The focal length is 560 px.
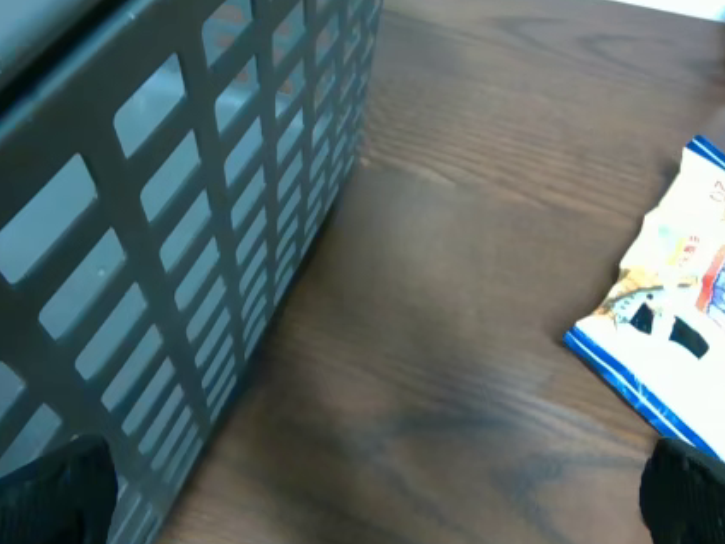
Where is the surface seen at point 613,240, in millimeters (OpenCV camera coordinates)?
(187, -24, 408)

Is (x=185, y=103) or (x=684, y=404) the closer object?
(x=185, y=103)

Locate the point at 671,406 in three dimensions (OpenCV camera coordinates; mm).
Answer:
(178, 78, 315)

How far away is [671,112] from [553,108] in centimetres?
11.2

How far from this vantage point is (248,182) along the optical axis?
19.6cm

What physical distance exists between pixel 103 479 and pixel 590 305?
34.1 cm

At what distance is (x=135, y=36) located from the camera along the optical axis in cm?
10.3

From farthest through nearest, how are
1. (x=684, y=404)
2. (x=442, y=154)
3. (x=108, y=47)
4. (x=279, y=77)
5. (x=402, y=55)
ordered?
1. (x=402, y=55)
2. (x=442, y=154)
3. (x=684, y=404)
4. (x=279, y=77)
5. (x=108, y=47)

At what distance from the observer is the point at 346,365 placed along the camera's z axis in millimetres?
342

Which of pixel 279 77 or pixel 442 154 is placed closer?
pixel 279 77

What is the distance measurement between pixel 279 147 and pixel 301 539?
199 mm

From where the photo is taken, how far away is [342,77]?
0.871 ft

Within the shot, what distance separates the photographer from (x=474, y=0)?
0.586 m

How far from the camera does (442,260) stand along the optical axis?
1.278ft

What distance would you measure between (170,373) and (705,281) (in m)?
0.334

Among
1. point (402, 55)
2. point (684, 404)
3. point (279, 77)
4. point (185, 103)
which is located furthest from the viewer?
point (402, 55)

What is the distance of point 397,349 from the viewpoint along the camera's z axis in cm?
35.0

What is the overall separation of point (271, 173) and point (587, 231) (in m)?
0.281

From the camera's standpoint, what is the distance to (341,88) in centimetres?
27.3

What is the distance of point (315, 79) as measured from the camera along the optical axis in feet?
0.750

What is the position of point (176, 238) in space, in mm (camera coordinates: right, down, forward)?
(-54, -10, 165)

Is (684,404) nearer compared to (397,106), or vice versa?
(684,404)

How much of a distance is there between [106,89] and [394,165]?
35.0cm
